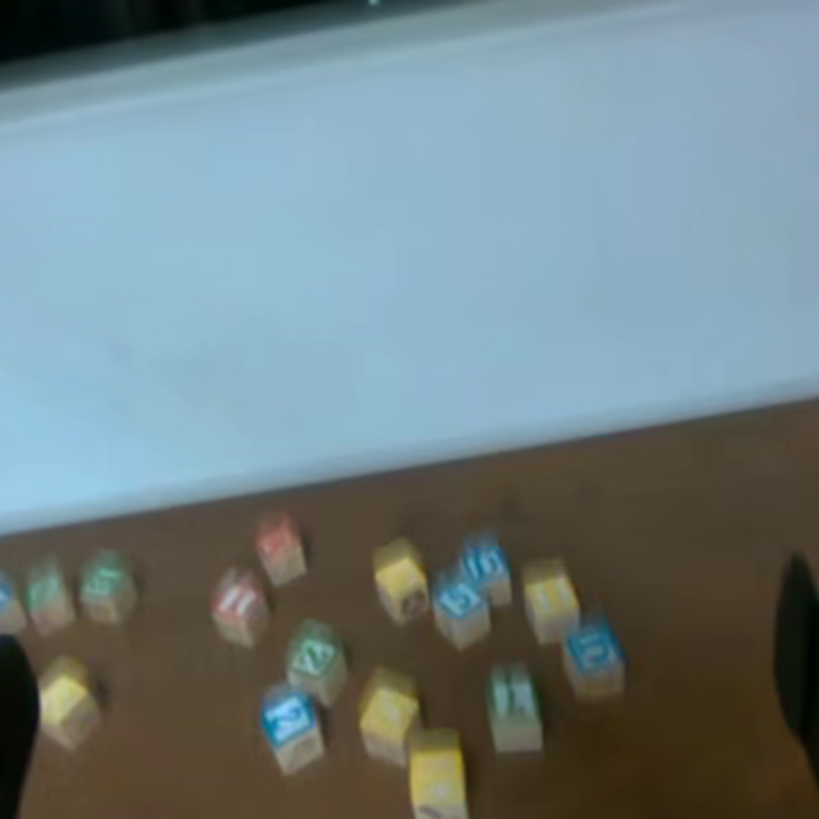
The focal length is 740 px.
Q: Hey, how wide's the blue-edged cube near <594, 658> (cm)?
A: approx. 3.8 centimeters
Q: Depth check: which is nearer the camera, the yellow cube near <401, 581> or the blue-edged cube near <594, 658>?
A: the blue-edged cube
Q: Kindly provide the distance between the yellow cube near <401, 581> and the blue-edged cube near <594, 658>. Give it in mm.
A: approx. 147 millimeters
